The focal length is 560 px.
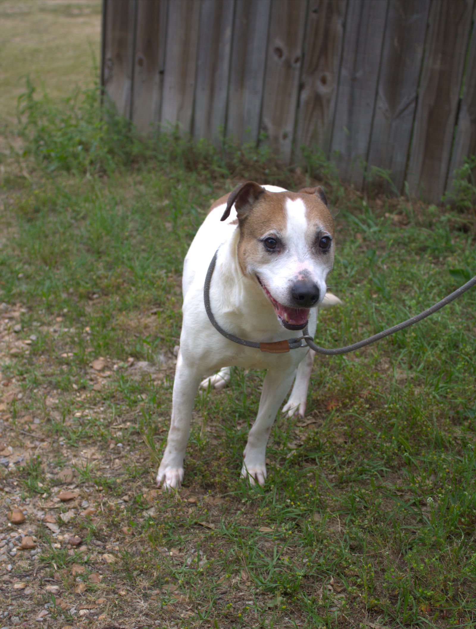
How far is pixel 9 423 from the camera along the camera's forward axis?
320cm

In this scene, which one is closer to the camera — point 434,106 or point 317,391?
point 317,391

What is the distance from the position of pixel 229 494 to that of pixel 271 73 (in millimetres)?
4116

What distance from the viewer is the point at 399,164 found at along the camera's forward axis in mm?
5164

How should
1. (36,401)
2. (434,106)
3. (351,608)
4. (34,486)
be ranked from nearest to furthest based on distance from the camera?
(351,608)
(34,486)
(36,401)
(434,106)

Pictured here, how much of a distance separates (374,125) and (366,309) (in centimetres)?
204

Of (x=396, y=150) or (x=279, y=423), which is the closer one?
(x=279, y=423)

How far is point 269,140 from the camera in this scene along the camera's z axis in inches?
220

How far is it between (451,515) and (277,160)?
3887 millimetres

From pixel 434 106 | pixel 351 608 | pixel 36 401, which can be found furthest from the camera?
pixel 434 106

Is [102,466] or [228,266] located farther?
[102,466]

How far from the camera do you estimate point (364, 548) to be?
2.50 metres

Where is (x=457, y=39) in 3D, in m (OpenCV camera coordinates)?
(1.81, -2.28, 4.66)

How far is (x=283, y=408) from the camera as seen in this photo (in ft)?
11.3

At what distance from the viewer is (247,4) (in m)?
5.31

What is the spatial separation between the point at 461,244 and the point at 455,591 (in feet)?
9.91

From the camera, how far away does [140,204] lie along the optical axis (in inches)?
208

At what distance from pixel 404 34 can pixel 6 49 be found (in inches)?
282

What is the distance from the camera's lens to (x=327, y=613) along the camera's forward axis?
2256 mm

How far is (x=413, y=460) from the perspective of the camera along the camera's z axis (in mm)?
2947

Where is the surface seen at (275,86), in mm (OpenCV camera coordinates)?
(356, -2192, 5418)

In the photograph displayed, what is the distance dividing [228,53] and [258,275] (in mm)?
4019

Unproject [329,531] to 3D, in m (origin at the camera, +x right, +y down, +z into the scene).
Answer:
(0.43, 1.02, 2.64)
